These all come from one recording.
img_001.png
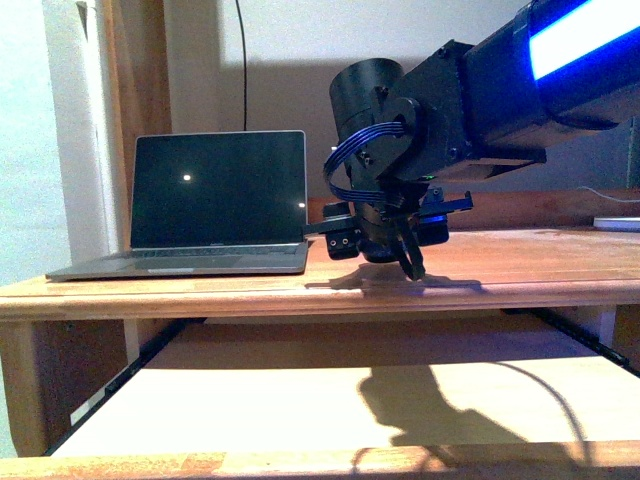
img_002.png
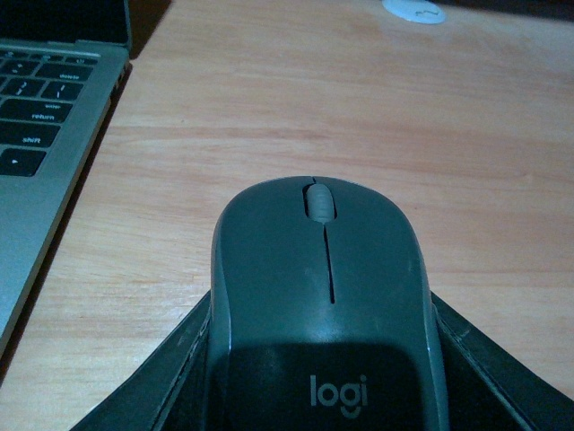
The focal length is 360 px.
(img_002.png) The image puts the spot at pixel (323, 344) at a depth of 0.07 m.
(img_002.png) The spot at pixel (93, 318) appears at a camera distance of 0.12 m.
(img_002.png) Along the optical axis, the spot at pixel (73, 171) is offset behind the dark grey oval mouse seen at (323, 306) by 0.08 m.
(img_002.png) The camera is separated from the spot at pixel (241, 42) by 0.27 m.
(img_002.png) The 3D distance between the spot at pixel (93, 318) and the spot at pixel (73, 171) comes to 0.07 m.
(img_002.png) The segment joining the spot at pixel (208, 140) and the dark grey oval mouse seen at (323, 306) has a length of 0.14 m.
